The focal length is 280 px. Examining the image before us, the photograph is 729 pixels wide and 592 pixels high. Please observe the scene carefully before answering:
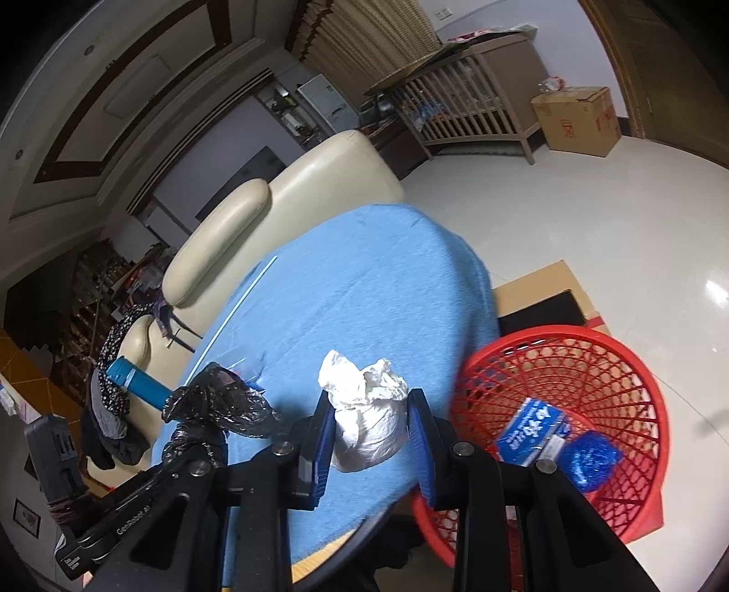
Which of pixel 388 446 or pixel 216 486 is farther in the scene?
pixel 388 446

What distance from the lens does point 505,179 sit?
1.445m

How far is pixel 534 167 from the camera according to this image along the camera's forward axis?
4.396 ft

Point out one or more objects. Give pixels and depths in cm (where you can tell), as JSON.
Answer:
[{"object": "red mesh basket", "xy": [638, 396]}, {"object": "blue crumpled wrapper", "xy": [590, 460], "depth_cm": 18.3}, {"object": "crumpled white paper wad", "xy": [365, 419], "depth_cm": 10.3}, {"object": "blue-white packet", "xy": [531, 431], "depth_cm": 26.5}]

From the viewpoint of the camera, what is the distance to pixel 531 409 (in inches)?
11.01

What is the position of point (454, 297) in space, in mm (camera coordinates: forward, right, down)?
(277, 87, -25)

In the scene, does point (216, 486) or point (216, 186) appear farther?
point (216, 186)

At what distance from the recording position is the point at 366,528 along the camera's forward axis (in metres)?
0.182

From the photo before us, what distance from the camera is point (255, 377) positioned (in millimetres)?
421

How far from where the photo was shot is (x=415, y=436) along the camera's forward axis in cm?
9.7

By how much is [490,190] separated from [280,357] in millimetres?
1629

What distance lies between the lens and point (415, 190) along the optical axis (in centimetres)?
209.1

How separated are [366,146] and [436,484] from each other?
981 millimetres

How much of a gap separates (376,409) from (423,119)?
8.319ft

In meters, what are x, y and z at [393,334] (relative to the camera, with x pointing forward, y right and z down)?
(0.296, 0.026, 0.014)

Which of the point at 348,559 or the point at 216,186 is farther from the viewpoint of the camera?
the point at 216,186

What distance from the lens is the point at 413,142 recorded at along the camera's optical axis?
226.2 cm

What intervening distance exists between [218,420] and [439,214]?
171.7 centimetres
